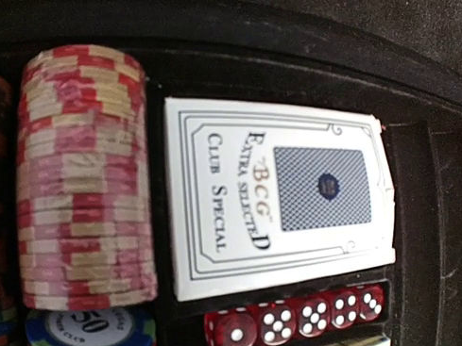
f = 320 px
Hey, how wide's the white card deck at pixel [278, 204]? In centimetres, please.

6.2 cm

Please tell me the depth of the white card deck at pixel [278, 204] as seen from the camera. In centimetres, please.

10.2 cm

